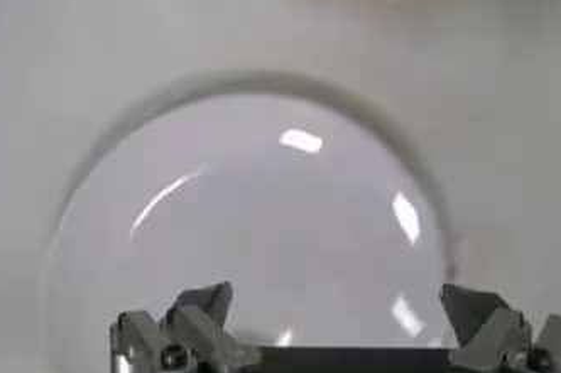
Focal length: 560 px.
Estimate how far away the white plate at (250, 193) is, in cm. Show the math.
Actual size ≈ 30.3 cm
Opposite edges: (46, 316), (418, 187)
Size in pixels = √((418 - 46)² + (316 - 187)²) = 394 px
Depth = focal length × actual size / size in pixels = 560 × 30.3 / 394 = 43.1 cm
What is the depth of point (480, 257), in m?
0.471
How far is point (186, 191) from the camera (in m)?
0.429
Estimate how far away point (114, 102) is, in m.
0.427
